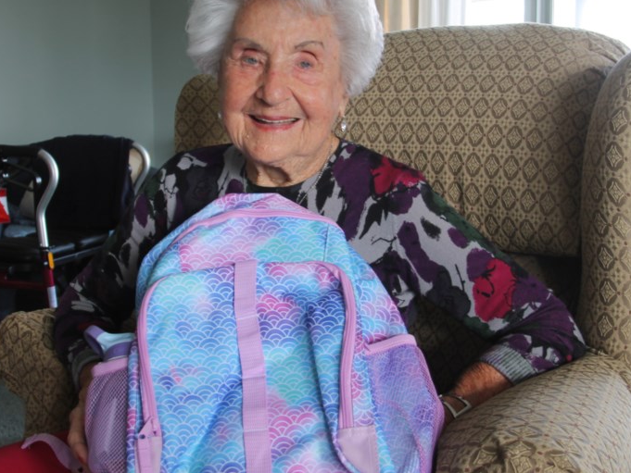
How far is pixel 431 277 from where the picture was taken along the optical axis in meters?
1.10

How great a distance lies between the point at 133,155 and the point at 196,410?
2.42m

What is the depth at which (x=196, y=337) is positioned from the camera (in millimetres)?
872

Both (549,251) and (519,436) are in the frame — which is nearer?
(519,436)

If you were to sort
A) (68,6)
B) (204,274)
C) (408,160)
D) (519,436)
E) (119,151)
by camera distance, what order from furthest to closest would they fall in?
(68,6) → (119,151) → (408,160) → (204,274) → (519,436)

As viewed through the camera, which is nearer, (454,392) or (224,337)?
(224,337)

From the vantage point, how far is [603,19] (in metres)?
3.47

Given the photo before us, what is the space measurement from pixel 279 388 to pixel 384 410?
0.39 ft

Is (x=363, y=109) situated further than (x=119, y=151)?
No

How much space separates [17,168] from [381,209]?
156 centimetres

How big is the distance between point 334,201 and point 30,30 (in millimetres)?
3535

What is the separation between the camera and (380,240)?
43.9 inches

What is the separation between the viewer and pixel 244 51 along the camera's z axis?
1133 mm

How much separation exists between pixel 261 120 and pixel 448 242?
1.08 feet

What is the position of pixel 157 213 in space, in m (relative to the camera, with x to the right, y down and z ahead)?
(-0.25, -0.04, 1.18)

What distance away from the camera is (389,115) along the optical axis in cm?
137

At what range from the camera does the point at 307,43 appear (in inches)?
43.7

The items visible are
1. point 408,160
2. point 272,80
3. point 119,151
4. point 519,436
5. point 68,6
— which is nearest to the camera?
point 519,436

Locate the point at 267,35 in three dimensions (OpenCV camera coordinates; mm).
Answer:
(-72, -299, 1101)

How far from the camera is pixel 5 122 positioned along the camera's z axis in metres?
4.00

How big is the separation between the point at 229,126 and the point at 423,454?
0.57 meters

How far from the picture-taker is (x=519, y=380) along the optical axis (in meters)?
1.01

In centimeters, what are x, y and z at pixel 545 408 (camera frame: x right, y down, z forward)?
(26, 19, 85)
